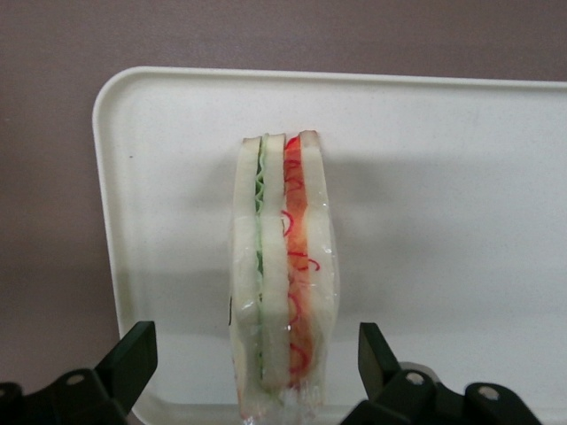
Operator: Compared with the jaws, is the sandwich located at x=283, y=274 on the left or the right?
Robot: Right.
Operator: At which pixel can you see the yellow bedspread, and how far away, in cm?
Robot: Not in view.
